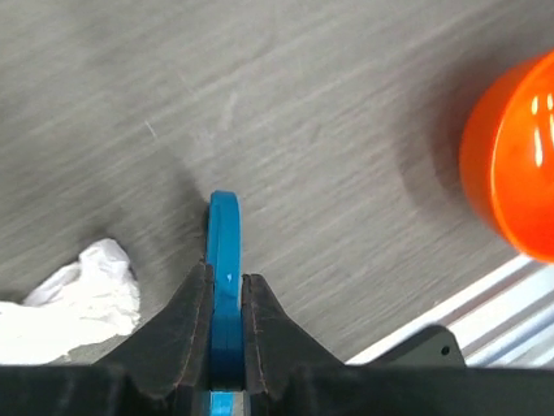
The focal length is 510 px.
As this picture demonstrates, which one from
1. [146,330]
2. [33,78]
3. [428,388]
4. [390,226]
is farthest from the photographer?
[390,226]

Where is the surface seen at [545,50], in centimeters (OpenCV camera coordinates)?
(15.6, -9.2, 31.0)

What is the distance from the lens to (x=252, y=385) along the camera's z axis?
72mm

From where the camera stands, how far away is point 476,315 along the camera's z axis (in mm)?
334

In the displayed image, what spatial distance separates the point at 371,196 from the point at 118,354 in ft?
0.75

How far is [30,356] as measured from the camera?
24.5cm

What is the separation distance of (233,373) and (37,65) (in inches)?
7.36

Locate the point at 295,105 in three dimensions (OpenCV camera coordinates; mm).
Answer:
(9, -53, 268)

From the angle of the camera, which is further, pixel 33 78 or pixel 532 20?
pixel 532 20

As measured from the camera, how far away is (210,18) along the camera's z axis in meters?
0.24

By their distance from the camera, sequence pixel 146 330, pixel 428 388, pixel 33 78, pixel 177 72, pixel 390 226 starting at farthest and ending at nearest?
pixel 390 226, pixel 177 72, pixel 33 78, pixel 146 330, pixel 428 388

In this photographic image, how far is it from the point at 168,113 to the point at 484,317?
0.779ft

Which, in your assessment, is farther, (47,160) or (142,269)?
(142,269)

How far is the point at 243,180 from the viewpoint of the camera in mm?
268

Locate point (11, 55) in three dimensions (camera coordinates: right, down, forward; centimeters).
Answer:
(-11.9, -6.9, 22.0)

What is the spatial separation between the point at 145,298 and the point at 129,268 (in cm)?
2.1

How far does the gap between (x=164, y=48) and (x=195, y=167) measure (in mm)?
59

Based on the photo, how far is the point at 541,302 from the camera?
13.77 inches

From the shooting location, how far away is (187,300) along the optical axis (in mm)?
114

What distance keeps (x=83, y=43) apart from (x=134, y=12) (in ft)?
0.09

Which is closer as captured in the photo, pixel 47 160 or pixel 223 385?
pixel 223 385

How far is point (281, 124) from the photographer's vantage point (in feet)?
0.88

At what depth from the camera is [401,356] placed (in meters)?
0.32
